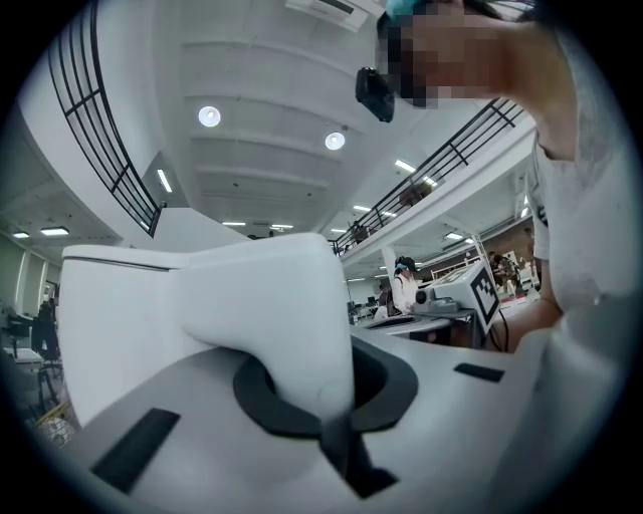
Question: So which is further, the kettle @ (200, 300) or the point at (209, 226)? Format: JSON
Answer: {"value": "point at (209, 226)"}

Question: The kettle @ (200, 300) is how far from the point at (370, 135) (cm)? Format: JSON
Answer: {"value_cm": 475.3}

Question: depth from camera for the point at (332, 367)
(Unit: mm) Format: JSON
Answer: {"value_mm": 61}

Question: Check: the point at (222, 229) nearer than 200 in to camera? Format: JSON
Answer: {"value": true}

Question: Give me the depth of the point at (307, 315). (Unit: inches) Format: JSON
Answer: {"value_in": 2.5}

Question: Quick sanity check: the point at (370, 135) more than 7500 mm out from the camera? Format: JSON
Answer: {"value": false}

